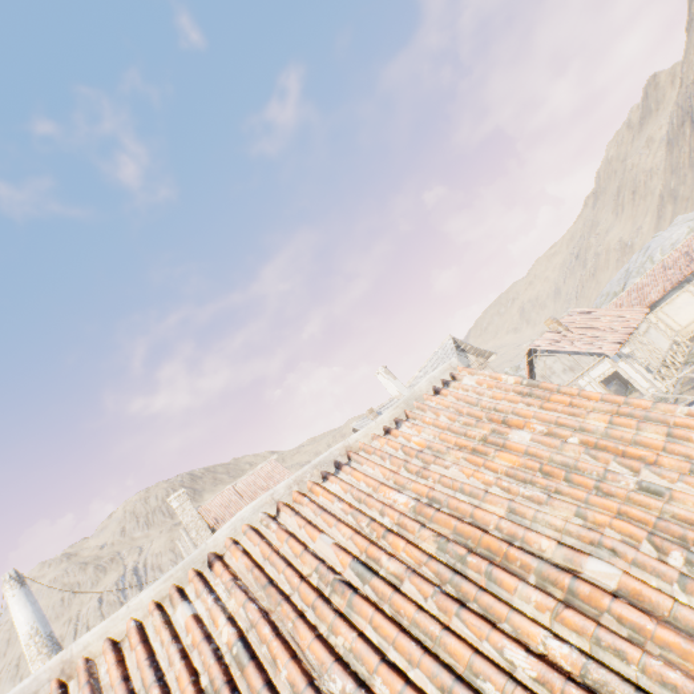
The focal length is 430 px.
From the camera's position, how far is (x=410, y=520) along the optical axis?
354cm

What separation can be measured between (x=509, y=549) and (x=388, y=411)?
7.46ft

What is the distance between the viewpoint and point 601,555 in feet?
9.56

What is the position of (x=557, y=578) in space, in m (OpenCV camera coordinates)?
(1.36, 1.51, 2.79)

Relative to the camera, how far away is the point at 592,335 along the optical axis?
23569 millimetres

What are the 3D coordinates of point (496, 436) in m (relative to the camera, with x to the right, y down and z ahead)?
(1.49, 0.91, 4.32)

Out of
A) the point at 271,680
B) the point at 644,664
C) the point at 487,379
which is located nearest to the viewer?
the point at 644,664

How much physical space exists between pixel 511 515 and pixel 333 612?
1550 millimetres

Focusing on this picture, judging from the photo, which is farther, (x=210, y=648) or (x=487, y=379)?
(x=487, y=379)

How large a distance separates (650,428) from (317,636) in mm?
3262

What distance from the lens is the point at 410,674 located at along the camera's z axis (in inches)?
100

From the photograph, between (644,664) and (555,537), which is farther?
(555,537)

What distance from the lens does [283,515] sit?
4027mm

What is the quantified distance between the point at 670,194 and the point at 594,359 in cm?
7169

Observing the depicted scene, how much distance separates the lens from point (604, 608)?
2569mm

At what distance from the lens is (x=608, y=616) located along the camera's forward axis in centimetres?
254

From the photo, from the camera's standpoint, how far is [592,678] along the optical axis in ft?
7.52

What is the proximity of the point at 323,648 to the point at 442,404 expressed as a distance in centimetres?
295

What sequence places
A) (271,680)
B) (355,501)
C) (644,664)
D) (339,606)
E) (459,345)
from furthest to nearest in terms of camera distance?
(459,345), (355,501), (339,606), (271,680), (644,664)

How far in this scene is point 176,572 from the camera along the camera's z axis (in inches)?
143

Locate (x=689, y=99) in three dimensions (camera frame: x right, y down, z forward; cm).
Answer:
(5246, -3799, 6716)

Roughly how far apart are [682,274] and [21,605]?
36664 millimetres

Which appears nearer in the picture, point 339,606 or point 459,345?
point 339,606
